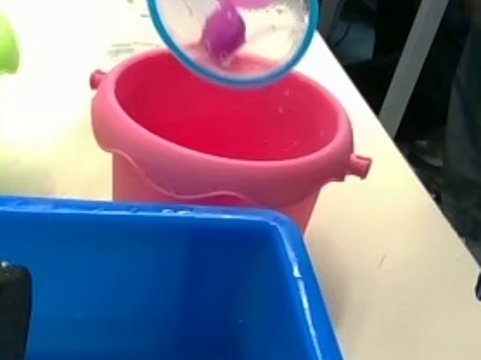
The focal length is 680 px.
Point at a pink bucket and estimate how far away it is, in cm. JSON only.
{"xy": [175, 160], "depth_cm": 25.0}
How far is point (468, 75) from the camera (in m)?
1.212
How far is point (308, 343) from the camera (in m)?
0.198
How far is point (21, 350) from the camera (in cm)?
9.7
